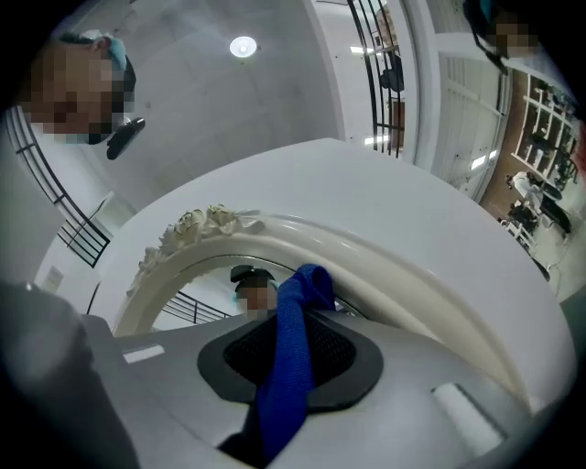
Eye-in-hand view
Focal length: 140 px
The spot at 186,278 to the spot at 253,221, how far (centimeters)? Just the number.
17.5
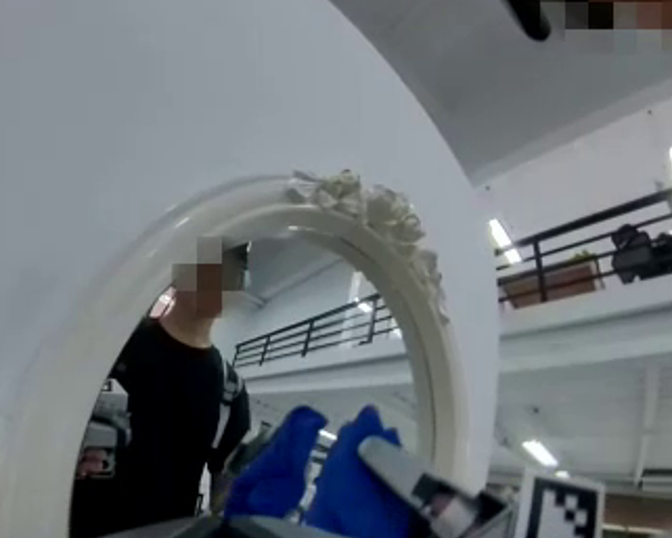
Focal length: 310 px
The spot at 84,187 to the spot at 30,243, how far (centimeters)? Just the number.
6.7
